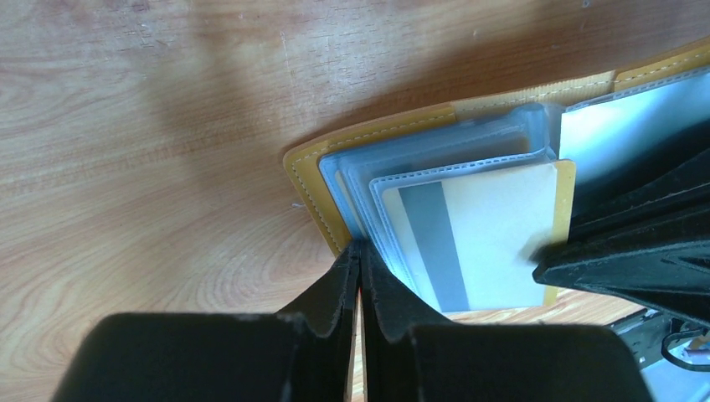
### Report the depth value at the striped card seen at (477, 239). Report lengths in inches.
4.8 in

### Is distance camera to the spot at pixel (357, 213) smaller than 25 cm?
yes

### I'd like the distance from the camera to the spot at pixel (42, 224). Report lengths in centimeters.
10.7 cm

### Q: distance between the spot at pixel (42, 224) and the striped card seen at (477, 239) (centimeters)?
13.5 cm

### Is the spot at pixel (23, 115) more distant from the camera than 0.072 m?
yes

